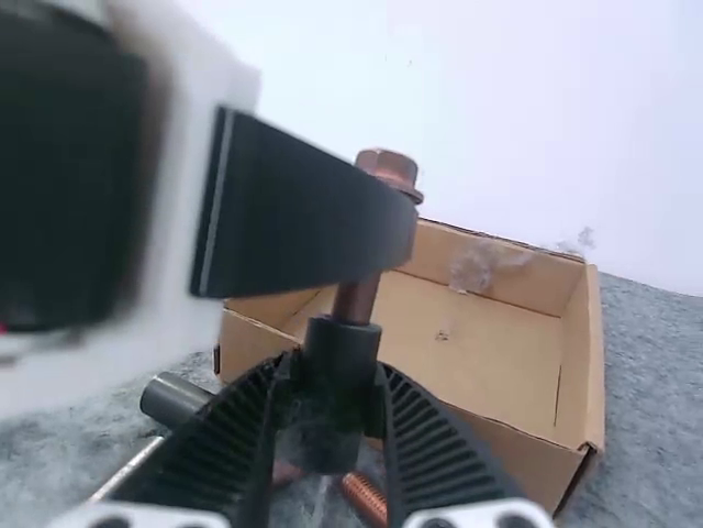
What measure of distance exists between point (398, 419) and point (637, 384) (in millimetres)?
233

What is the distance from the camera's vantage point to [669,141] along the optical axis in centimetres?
38.4

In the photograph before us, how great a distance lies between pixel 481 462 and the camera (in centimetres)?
9.0

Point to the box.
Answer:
[571, 331]

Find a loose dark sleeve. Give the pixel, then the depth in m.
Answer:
[174, 397], 0.204 m

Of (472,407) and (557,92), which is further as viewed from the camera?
(557,92)

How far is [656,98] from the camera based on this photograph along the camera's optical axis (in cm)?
37.7

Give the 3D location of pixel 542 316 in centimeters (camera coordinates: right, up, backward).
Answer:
(12.3, -3.5, -33.7)

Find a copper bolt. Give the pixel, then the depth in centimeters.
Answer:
(368, 498), 18.3 centimeters

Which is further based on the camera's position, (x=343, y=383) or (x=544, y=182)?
(x=544, y=182)

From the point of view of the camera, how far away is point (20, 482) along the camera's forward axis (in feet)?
0.56

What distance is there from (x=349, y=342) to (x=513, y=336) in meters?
0.22

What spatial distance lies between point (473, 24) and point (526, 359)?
0.28m

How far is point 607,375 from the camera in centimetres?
28.5

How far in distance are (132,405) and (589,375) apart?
7.69 inches

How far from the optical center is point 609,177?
0.41 meters

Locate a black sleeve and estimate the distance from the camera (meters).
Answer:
(338, 369), 0.123 meters

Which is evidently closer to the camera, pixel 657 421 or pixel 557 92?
pixel 657 421

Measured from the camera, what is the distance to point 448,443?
0.316 feet

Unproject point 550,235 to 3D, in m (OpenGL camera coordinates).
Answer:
(0.171, 0.026, -0.448)

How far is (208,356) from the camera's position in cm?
25.2
